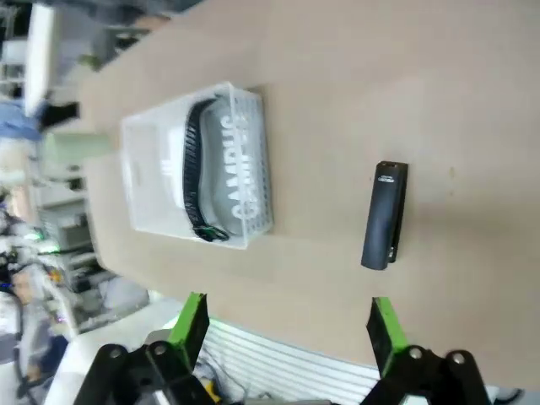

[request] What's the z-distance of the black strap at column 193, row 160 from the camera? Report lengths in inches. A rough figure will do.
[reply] 15
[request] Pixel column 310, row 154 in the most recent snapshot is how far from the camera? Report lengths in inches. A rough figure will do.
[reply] 15
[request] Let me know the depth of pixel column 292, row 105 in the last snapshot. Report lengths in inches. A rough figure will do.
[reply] 15
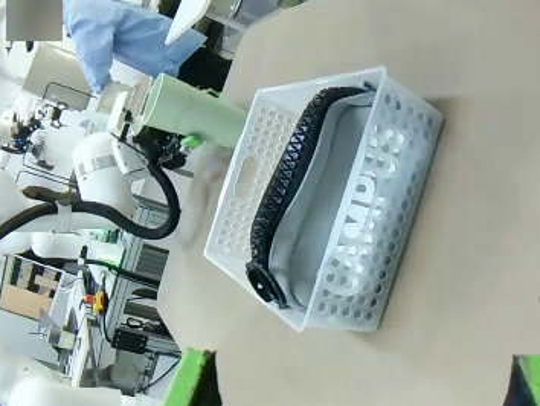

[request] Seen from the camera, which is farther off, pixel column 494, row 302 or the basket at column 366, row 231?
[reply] basket at column 366, row 231
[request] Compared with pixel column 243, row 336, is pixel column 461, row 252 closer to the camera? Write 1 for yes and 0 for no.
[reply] 1
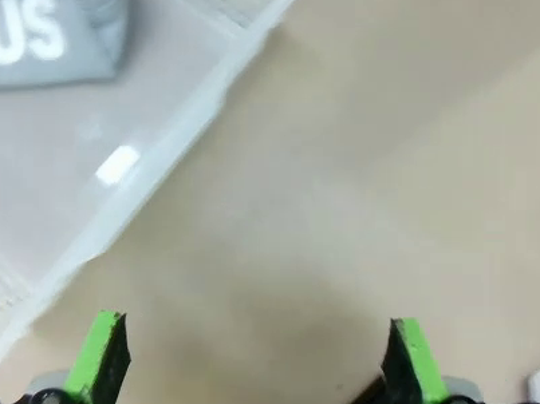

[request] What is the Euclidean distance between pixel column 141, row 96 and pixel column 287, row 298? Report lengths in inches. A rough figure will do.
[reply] 5
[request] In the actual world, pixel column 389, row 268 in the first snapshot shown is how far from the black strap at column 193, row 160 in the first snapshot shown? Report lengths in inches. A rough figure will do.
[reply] 11
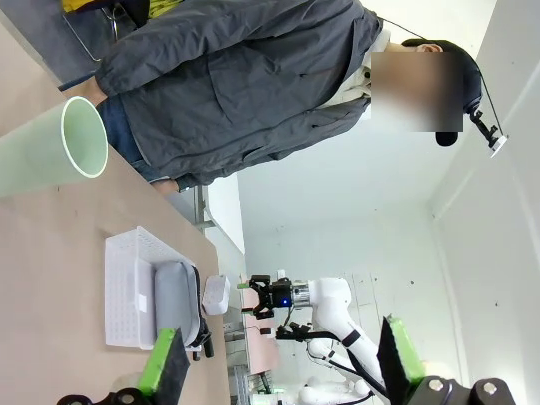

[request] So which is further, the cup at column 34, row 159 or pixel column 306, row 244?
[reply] pixel column 306, row 244
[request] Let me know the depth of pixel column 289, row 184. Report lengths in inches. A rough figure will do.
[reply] 140
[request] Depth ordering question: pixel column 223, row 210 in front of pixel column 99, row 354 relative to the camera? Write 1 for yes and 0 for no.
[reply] 0
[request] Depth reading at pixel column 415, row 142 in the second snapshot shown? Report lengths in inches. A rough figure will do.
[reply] 17
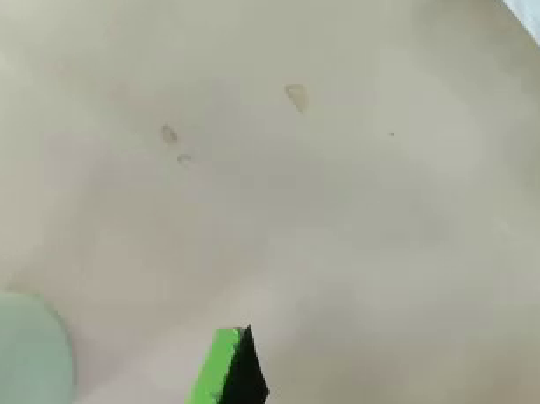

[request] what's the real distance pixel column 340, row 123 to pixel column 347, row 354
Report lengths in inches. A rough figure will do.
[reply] 4
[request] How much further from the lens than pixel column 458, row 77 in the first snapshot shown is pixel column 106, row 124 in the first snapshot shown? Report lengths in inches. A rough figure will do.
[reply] 22
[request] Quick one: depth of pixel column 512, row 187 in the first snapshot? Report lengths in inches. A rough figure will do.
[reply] 9
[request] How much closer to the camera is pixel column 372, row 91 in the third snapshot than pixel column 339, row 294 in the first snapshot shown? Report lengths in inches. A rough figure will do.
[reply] 7
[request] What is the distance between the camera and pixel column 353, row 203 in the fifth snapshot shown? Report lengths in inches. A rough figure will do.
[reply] 10
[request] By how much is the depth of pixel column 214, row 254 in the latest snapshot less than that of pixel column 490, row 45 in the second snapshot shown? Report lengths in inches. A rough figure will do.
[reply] 6
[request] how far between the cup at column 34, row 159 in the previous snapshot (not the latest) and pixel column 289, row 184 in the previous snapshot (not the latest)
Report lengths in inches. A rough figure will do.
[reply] 129
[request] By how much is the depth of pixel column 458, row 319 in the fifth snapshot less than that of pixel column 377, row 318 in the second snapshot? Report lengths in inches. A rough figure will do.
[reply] 8
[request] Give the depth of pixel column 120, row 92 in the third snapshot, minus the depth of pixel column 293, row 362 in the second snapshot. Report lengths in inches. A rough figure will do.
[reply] -14
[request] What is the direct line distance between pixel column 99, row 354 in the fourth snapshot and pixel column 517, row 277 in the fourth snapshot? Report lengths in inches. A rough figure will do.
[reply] 108
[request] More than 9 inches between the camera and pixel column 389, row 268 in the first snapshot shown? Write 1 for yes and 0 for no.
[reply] 1
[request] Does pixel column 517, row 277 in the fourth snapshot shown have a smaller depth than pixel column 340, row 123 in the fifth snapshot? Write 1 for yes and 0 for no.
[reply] 0
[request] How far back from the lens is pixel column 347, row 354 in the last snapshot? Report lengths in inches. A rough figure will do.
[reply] 10
